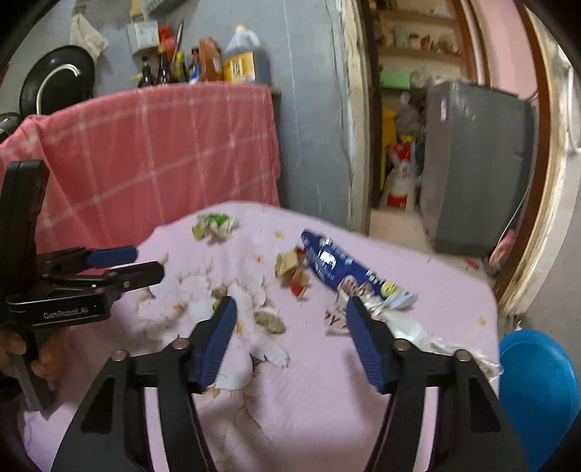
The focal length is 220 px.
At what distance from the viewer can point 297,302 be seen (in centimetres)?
20.4

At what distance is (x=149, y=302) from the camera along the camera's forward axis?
18.7 centimetres

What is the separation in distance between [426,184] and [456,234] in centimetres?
37.5

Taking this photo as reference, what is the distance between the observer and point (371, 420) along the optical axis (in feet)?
0.34

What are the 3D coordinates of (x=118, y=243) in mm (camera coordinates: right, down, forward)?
(-254, 1, 265)

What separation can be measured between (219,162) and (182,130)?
11.3 centimetres

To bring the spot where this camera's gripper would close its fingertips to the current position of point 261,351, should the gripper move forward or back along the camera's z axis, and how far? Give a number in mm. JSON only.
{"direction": "forward", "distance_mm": 21}

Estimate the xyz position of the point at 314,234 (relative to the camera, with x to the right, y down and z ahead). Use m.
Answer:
(0.030, -0.009, 0.251)

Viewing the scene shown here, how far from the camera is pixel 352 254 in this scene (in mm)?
261

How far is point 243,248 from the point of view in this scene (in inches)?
10.13

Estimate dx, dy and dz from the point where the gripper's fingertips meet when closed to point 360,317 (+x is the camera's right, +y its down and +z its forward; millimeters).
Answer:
(32, -3, -36)

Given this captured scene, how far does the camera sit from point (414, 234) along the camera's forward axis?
112.8 centimetres

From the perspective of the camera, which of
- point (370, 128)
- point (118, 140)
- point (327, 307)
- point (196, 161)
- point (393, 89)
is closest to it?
point (327, 307)

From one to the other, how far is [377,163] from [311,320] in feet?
4.48

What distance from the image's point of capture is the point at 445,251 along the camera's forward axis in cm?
92.6

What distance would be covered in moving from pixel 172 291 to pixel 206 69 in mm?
604

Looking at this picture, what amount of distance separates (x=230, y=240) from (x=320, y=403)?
0.20 meters

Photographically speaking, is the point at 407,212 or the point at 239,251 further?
the point at 407,212

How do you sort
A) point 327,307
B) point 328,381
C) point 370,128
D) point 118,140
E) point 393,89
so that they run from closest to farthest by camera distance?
point 328,381 < point 327,307 < point 118,140 < point 370,128 < point 393,89

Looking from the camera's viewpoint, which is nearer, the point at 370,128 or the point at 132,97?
the point at 132,97

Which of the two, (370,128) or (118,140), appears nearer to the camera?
(118,140)

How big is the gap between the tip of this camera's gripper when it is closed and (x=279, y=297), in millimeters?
84

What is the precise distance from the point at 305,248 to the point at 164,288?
0.16 meters

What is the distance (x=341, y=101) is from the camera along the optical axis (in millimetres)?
514

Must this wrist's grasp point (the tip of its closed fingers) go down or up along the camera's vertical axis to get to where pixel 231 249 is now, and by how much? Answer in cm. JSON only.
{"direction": "up", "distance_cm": 2.8}

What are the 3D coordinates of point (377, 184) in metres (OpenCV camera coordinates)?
(0.592, -0.382, 1.365)

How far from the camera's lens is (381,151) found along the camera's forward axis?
1.26 metres
